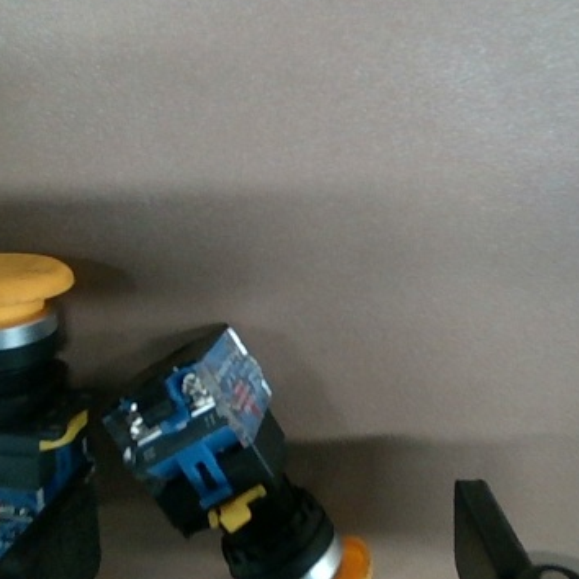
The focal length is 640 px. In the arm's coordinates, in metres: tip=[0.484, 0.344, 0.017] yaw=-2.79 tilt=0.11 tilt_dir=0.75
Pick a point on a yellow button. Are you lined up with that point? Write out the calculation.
Yellow button: at (241, 499)
Spot straight below the gripper: (276, 496)
Error right in the image ≈ -0.006 m
Error up in the image ≈ 0.007 m
Image right, in the arm's axes = (cos(yaw), sin(yaw)) = (cos(-2.79), sin(-2.79)) = (-0.939, -0.344)
Image up, in the arm's axes = (-sin(yaw), cos(yaw)) = (0.344, -0.939)
Move = error right × image right + error up × image up = -0.006 × (-0.939, -0.344) + 0.007 × (0.344, -0.939) = (0.008, -0.005) m
Target = tip + move = (0.484, 0.344) + (0.008, -0.005) = (0.492, 0.339) m
Length of the move = √(0.008² + (-0.005)²) = 0.009 m
Lined up (within 0.02 m)? 0.009 < 0.02, so yes
